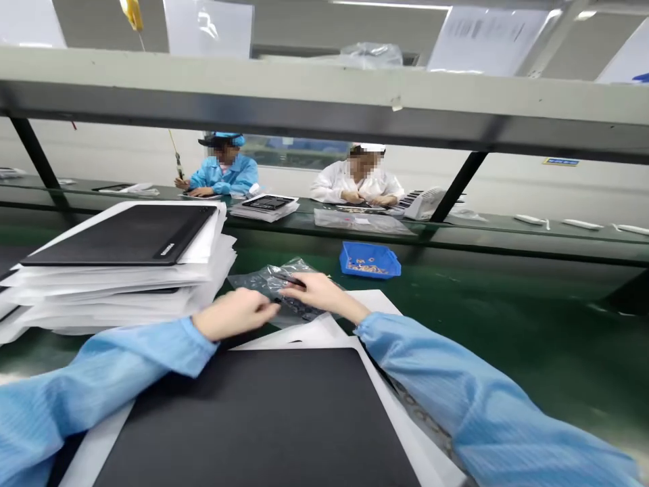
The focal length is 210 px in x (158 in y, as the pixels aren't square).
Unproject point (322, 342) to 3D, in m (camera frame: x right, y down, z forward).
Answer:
(-0.006, 0.173, 0.284)

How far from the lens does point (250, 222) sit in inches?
33.55

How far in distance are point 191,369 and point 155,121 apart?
1.066 metres

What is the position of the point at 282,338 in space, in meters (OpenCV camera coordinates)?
(-0.059, 0.171, 0.281)

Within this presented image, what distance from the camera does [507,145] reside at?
38.70 inches

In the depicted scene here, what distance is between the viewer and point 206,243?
0.855ft

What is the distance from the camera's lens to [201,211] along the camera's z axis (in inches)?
13.79

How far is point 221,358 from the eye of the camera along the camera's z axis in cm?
22.9

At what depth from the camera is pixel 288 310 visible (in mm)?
370

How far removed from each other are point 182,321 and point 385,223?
3.164 feet

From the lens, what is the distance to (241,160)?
1.309 m

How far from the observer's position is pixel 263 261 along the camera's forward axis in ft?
1.763

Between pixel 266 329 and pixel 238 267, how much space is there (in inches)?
10.25

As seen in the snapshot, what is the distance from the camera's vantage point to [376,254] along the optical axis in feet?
2.051

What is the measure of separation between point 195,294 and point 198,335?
0.100 metres

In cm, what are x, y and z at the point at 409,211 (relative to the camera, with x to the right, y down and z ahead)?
(41.2, -21.5, 118.5)
